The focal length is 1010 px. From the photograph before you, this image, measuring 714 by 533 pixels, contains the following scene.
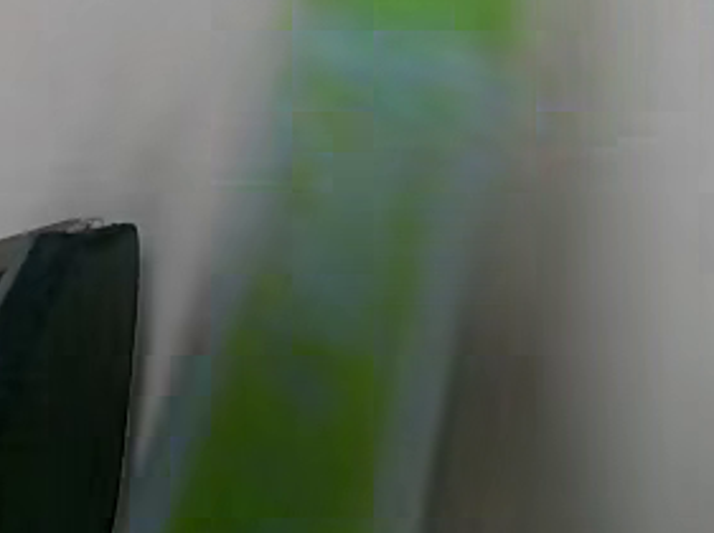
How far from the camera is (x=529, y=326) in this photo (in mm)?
104

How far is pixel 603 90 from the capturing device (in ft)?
0.370

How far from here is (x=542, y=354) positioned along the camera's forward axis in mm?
103

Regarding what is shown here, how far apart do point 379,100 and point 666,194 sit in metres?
0.034

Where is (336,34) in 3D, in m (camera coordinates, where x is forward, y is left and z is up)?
(0.108, 0.002, 0.026)

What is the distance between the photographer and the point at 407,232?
0.103m

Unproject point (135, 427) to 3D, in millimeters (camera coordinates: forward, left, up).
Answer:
(91, 20, -14)

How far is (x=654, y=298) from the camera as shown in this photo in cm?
10.6

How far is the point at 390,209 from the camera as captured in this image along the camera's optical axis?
103 mm

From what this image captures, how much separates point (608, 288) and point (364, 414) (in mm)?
30

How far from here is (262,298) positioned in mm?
99

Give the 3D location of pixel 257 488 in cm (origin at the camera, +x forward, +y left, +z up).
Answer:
(8.4, 0.8, -1.8)

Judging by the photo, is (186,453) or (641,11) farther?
(641,11)

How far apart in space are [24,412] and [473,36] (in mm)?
63

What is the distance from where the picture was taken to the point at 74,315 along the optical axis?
0.078 m

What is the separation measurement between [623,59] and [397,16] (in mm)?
28

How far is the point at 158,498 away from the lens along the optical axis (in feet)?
0.280

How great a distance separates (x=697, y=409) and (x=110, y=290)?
6.0 cm
